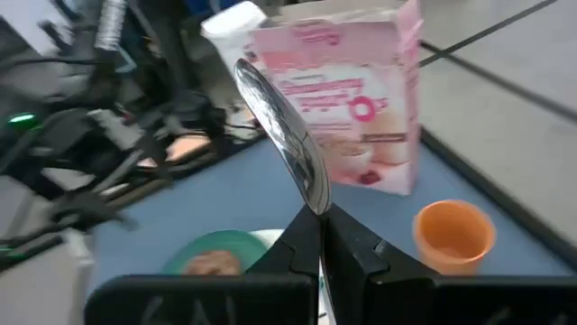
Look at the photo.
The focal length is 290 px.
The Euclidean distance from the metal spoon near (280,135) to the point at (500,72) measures 2197 millimeters.
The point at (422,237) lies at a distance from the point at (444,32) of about 2443 millimeters.
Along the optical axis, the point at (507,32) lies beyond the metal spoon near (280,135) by 1909 millimeters.
